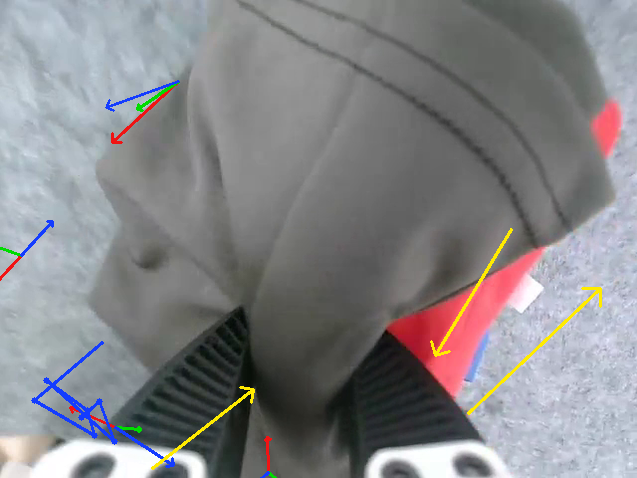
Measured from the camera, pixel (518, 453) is 30.9 centimeters away.
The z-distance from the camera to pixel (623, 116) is 25.4 centimeters.
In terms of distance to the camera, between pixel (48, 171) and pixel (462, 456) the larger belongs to pixel (48, 171).
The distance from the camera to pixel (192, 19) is 21.2 centimeters.
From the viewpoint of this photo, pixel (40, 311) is 23.8 centimeters away.
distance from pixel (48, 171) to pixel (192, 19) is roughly 10.2 centimeters
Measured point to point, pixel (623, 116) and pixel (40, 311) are 33.7 centimeters apart.
